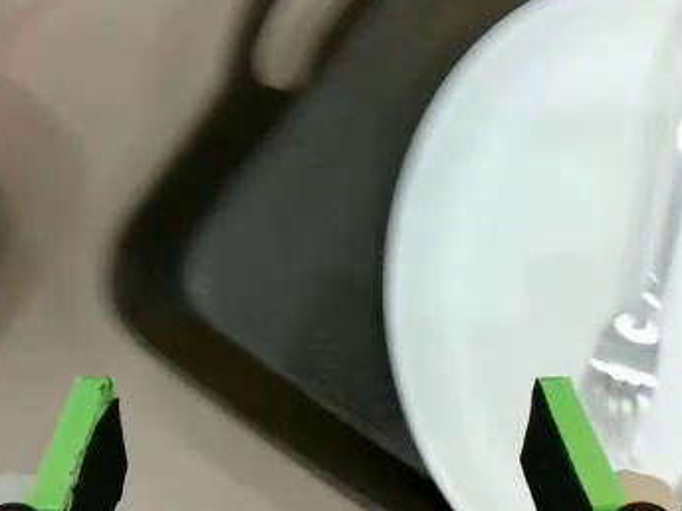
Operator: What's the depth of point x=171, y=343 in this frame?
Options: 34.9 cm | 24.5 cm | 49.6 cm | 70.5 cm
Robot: 24.5 cm
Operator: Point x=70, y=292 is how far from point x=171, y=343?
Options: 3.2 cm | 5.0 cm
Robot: 5.0 cm
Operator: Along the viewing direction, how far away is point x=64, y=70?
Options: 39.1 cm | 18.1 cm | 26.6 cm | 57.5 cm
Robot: 26.6 cm
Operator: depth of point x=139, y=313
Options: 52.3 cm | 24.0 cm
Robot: 24.0 cm
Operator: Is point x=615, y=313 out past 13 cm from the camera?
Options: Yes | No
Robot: Yes
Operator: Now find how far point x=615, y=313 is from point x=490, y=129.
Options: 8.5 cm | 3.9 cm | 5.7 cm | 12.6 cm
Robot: 8.5 cm
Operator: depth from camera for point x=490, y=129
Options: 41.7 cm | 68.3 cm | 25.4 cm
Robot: 25.4 cm
